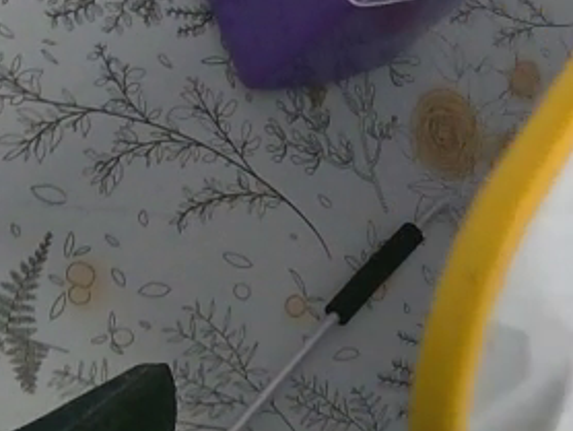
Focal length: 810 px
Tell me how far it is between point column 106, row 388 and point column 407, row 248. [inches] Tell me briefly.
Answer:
Around 8.3 inches.
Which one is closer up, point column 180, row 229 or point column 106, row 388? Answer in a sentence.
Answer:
Point column 106, row 388 is closer to the camera.
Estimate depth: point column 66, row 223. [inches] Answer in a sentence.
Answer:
Point column 66, row 223 sits about 10.6 inches away.
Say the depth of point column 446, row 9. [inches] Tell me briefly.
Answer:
10.9 inches or so.
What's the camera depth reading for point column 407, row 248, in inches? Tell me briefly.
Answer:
12.8 inches.
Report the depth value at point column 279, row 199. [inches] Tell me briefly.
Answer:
Around 12.0 inches.
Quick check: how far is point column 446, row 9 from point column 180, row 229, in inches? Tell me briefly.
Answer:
Around 4.6 inches, point to point.
